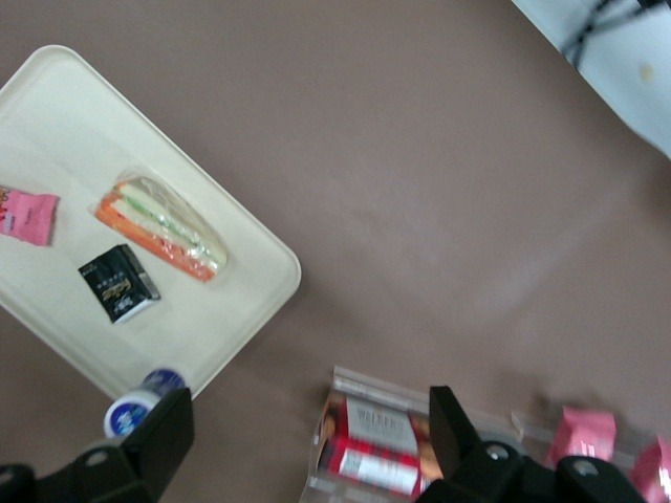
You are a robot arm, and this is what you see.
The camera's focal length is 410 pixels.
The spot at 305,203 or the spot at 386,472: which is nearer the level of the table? It's the spot at 305,203.
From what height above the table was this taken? The camera is at 46.9 cm.
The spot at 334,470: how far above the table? Its height is 11.2 cm.
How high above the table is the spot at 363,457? Its height is 11.3 cm.
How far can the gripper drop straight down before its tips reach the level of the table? I'd estimate 31.9 cm.
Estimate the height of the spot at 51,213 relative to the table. It's 1.6 cm up.
